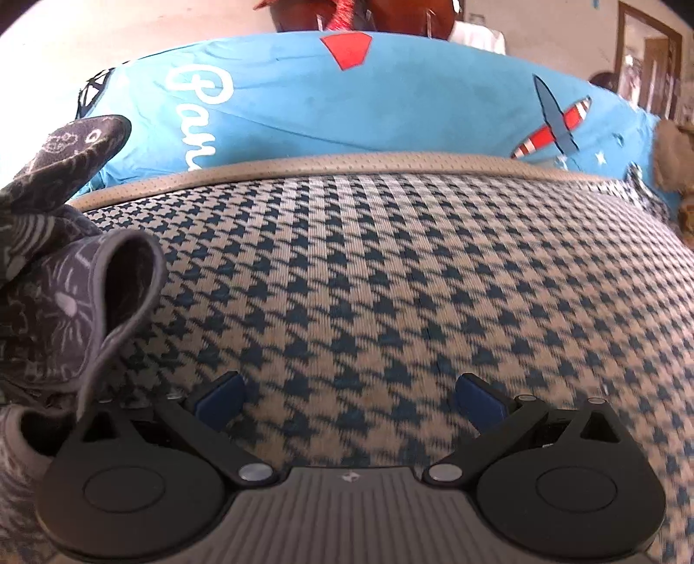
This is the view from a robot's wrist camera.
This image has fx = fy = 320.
> How far from the camera would you say the surface at 286,211 is? Reply in plain English.
In camera coordinates, the surface at 286,211 has a depth of 238 millimeters.
> For this image, determine the depth of the surface at 281,91. Reply in plain English.
The distance between the camera and the surface at 281,91 comes out to 273 millimeters.
> Roughly how far is the surface at 322,186 from the surface at 309,183 in the actual scene? Reply in plain English.
The segment joining the surface at 322,186 and the surface at 309,183 has a length of 18 millimeters.
> Please determine how far apart the surface at 281,91 and the surface at 362,323 are. Reply in plain English.
The surface at 281,91 and the surface at 362,323 sit about 263 millimeters from each other.
> Checking: how far is the surface at 370,77 from my camera right now? Reply in plain English.
The camera is separated from the surface at 370,77 by 272 millimeters.
> depth from camera for the surface at 309,183
Reply in plain English.
The distance between the lens and the surface at 309,183 is 281 millimeters.
